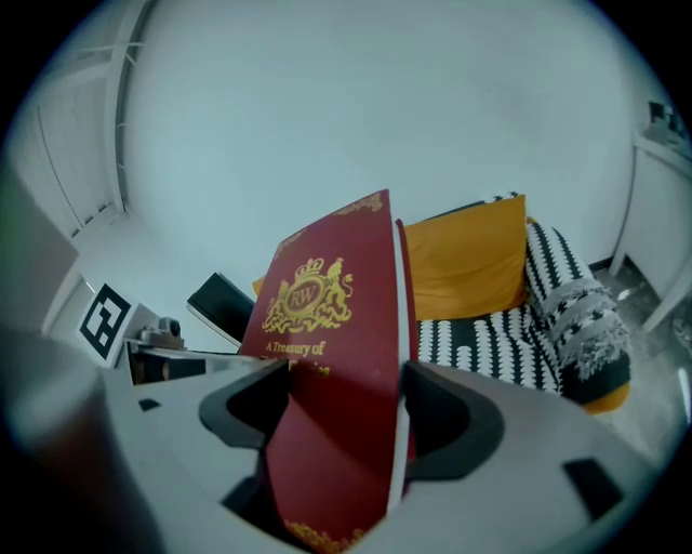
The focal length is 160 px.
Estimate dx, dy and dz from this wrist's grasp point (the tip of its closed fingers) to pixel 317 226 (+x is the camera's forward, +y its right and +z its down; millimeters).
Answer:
(29, -20, -99)

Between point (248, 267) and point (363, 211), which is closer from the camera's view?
point (363, 211)

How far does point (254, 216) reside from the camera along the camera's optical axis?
0.77 metres

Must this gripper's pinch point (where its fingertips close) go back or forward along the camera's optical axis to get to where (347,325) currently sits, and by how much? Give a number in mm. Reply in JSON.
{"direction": "back", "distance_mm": 20}

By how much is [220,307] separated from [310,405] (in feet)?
5.51

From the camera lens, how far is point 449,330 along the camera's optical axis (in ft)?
1.64

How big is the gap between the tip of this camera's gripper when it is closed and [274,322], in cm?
5.3

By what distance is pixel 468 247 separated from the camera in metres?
0.41

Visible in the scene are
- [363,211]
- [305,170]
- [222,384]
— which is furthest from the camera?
[305,170]

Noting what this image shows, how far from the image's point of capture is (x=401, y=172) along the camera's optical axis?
479mm

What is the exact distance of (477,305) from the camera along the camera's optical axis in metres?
0.45

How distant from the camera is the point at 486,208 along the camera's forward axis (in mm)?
372

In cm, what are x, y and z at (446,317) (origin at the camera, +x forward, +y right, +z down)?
(52.2, 34.5, 13.6)

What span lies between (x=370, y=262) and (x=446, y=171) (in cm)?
56.6

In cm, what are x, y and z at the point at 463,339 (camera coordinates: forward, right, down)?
(45.1, 37.3, 19.5)

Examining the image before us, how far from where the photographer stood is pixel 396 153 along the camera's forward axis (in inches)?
17.35

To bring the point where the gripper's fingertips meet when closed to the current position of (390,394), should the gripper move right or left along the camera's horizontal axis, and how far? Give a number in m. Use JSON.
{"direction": "right", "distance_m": 0.025}

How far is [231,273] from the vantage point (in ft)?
4.11

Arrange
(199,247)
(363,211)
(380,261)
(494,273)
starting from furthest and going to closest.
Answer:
(199,247) → (494,273) → (363,211) → (380,261)

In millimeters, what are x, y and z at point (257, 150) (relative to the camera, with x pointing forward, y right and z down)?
(515, -371, -526)

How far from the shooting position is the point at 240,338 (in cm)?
136.9

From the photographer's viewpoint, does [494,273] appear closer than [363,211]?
No

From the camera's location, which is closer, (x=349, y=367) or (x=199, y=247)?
(x=349, y=367)

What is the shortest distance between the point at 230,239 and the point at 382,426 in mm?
1245

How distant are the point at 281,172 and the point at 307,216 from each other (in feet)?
0.72

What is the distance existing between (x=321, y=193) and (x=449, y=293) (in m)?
0.60

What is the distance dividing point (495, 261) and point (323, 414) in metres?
0.57
